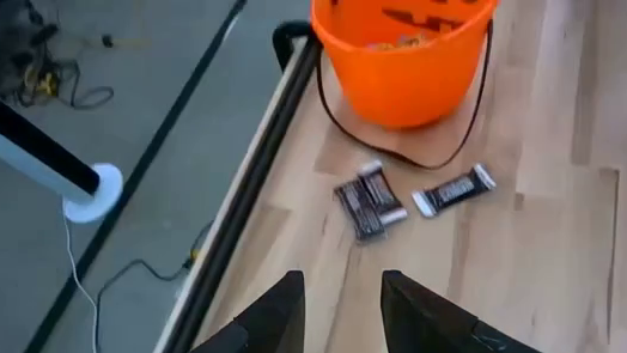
To center the orange bucket @ [405, 83] on the gripper's axis, what sideways and vertical motion is required? Right 81 mm, up 52 mm.
With 100 mm more along my pointing direction, would I still be short of the orange bucket @ [405, 83]? True or false? True.
